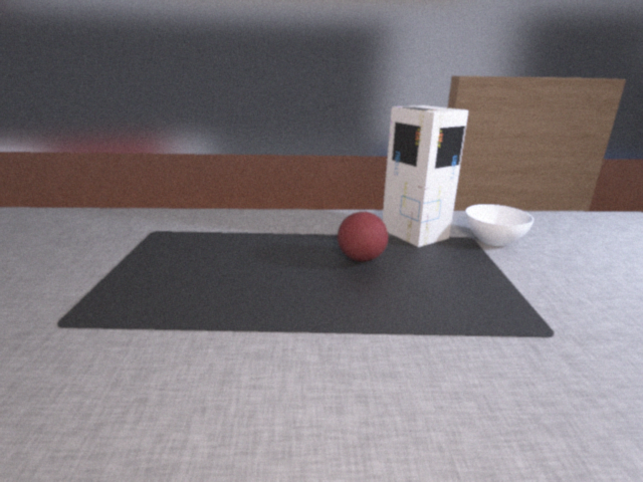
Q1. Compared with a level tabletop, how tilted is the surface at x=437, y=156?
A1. 90 deg.

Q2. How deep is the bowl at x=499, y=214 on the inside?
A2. 3.9 cm.

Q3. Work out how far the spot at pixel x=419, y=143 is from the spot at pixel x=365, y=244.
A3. 16.3 cm.

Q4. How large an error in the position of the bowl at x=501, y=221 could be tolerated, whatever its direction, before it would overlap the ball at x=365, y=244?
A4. 14.2 cm.

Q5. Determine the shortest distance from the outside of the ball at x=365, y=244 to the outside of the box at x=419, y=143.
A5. 6.4 cm.

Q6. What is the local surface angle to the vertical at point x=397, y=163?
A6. 0 deg.

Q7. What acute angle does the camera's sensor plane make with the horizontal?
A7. 67 deg.

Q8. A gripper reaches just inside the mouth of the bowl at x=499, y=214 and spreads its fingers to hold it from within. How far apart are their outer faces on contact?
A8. 9.0 cm.

